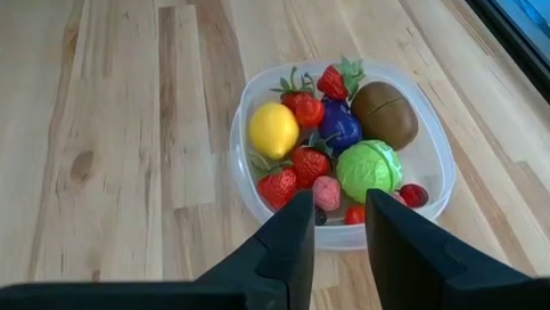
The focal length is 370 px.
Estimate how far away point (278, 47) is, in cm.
43.0
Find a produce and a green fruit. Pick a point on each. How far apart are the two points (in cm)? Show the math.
Produce: pixel (383, 111), depth ≈ 31.2 cm
Green fruit: pixel (369, 166), depth ≈ 28.8 cm
Gap across the image ≈ 4.8 cm
Depth gap = 31.2 − 28.8 = 2.4 cm
Distance = √(gap across the image² + depth gap²) = √(4.8² + 2.4²) = 5.4 cm
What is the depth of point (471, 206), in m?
0.324
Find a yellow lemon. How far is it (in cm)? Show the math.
Location: (273, 129)
Opposite edges: (255, 148), (291, 112)
Size in pixels = √((291 − 255)² + (148 − 112)²) = 51 px
Actual size ≈ 4.3 cm
Depth = focal length × actual size / size in pixels = 370 × 4.3 / 51 = 31.2 cm
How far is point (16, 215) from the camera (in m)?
0.286
